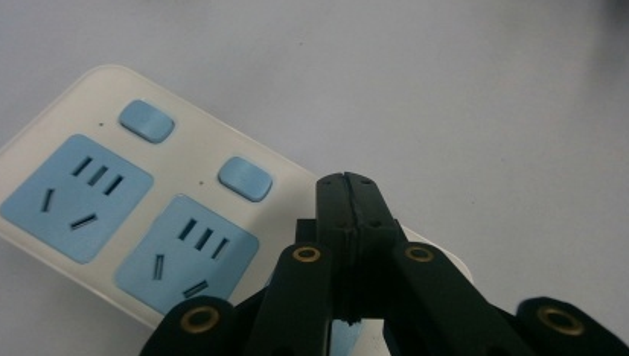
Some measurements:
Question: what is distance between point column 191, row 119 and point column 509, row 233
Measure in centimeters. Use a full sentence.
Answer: Point column 509, row 233 lies at a distance from point column 191, row 119 of about 15.6 cm.

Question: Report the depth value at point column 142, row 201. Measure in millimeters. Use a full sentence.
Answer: The range from the camera to point column 142, row 201 is 111 mm.

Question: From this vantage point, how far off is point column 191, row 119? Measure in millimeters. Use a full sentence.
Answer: From where the picture was taken, point column 191, row 119 is about 125 mm away.

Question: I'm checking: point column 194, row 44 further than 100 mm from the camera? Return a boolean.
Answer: True

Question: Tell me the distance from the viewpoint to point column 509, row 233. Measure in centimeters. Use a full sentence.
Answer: Along the camera's viewing axis, point column 509, row 233 is 16.3 cm out.

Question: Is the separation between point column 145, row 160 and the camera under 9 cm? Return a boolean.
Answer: False

